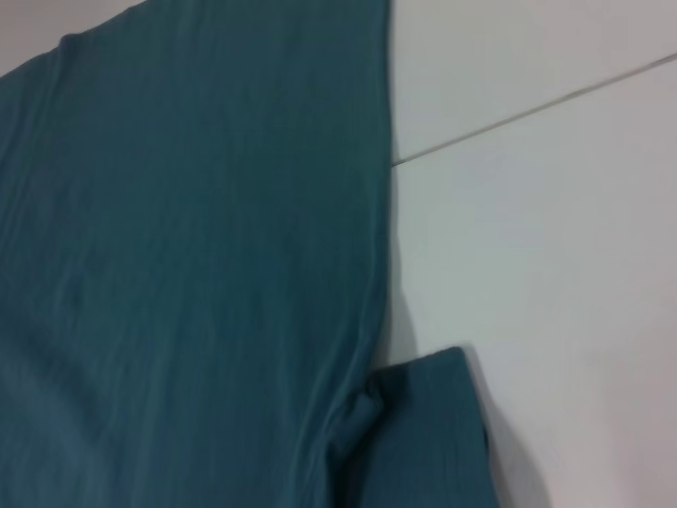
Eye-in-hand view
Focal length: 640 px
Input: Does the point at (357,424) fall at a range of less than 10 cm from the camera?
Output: No
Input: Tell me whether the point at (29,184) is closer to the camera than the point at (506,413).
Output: No
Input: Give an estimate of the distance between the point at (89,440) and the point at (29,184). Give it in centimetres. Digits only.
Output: 27.7
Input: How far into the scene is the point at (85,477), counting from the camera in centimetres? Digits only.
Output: 36.7
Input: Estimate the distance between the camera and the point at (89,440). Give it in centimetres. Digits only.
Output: 37.9
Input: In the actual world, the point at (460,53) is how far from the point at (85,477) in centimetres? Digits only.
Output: 32.6
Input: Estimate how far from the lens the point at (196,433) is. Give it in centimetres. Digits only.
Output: 34.3
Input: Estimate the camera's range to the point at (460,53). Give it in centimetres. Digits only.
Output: 38.5
